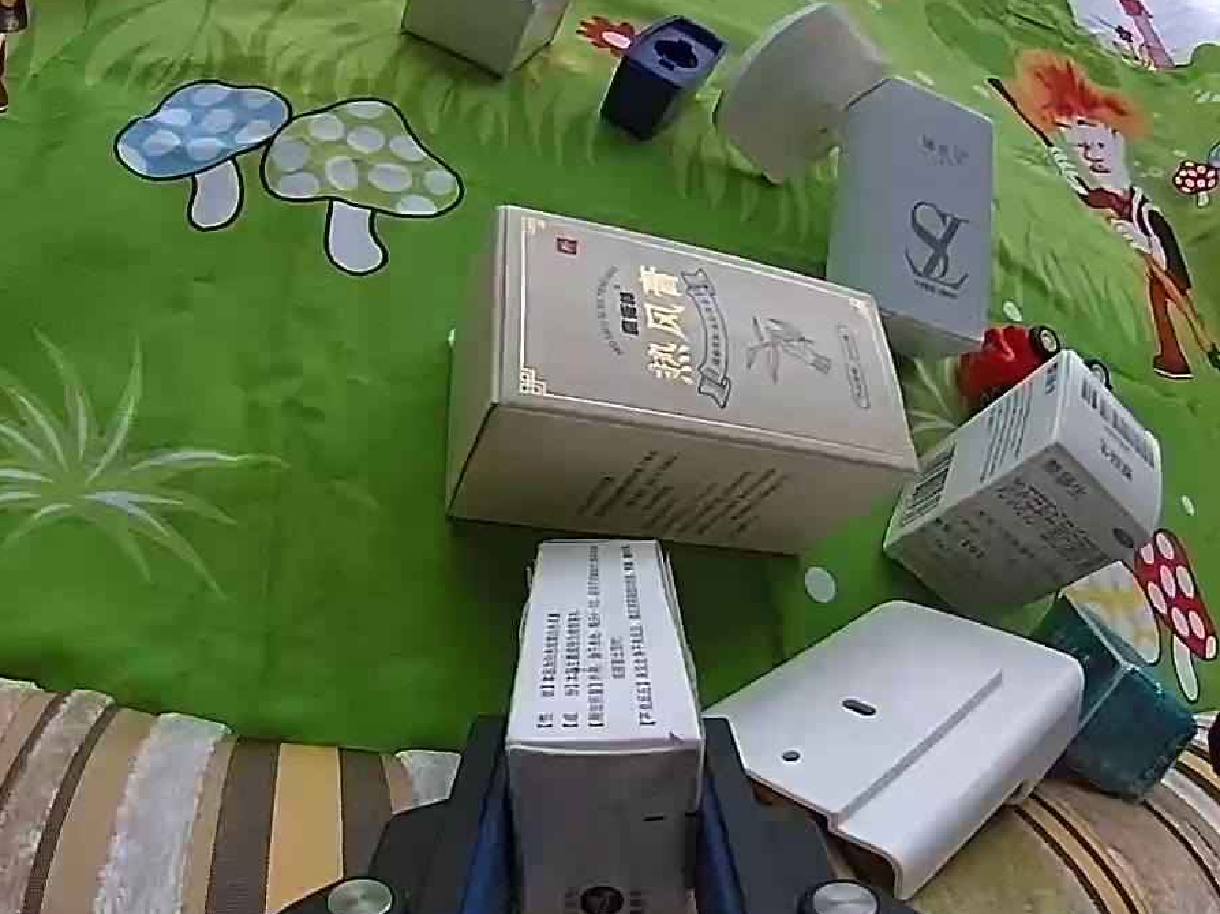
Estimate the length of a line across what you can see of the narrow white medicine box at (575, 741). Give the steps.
Real size ~ 2.4 cm
Edge pixels: (505, 741), (702, 741)
Size in pixels = 702 - 505 = 197 px
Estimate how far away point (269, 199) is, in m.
0.20
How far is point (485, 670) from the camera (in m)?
0.18
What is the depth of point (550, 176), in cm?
24.7
